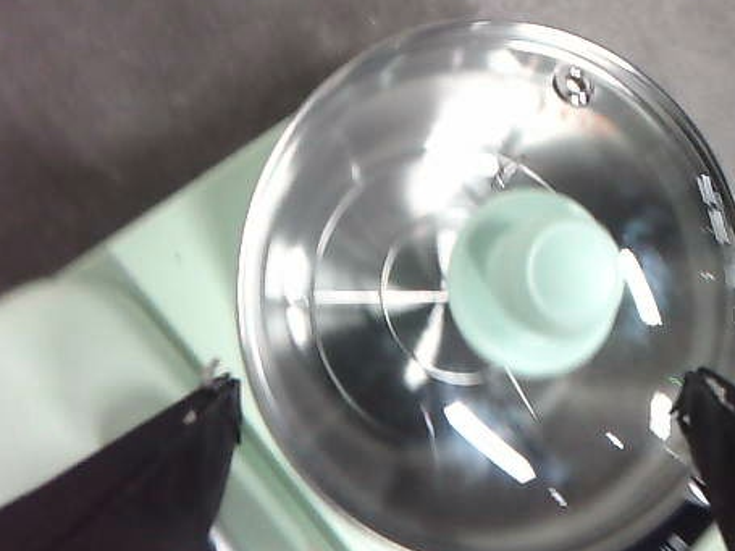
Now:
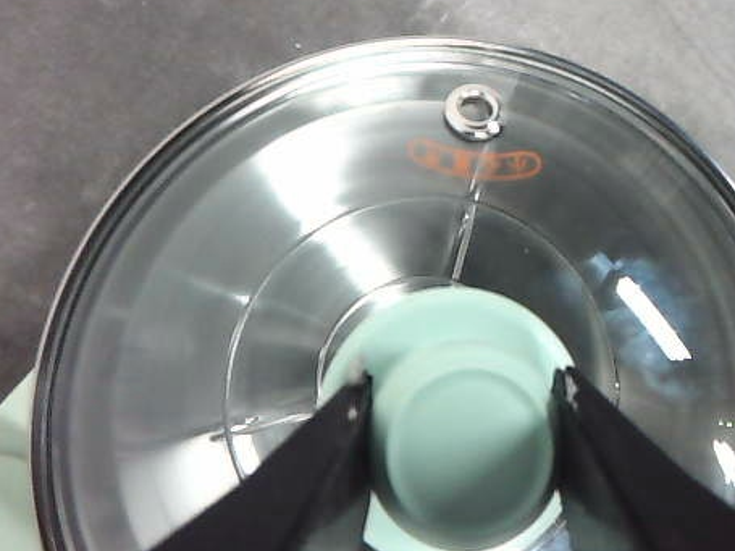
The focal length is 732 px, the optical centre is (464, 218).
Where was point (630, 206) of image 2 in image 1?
[654, 172]
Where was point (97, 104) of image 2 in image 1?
[199, 25]
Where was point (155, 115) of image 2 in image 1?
[246, 47]
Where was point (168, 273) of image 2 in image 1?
[336, 142]
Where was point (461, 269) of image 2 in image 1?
hidden
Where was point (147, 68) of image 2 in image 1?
[247, 7]
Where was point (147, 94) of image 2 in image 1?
[243, 28]
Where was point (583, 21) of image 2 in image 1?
hidden
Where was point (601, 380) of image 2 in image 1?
hidden
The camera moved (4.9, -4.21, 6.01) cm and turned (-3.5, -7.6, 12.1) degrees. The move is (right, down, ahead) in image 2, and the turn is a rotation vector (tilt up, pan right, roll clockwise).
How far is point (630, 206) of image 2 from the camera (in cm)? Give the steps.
Match in image 1: (654, 172)
Lens distortion: small
With the camera's turn undone = (654, 172) rotated by (3.5, 7.6, -12.1) degrees = (743, 73)
Disparity in y = 73 - 206 = -133 px
Pixels from centre = 73 - 218 = -145 px
Depth = (focal length * move down - pixels from centre * move ahead) / disparity = (732 * (-4.21) - (-145) * 6.01) / (-133) = (-3081.72 - (-871.45)) / (-133) = -2210.27 / (-133) = 16.6 cm
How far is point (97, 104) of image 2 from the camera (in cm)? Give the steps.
Match in image 1: (199, 25)
Lens distortion: small
With the camera's turn undone = (199, 25) rotated by (3.5, 7.6, -12.1) degrees = (263, 34)
Disparity in x = 263 - 97 = 166 px
Pixels from centre = 263 - 464 = -201 px
Depth = (focal length * move right - pixels from centre * move ahead) / disparity = (732 * 4.9 - (-201) * 6.01) / 166 = (3586.8 - (-1208.01)) / 166 = 4794.81 / 166 = 28.9 cm
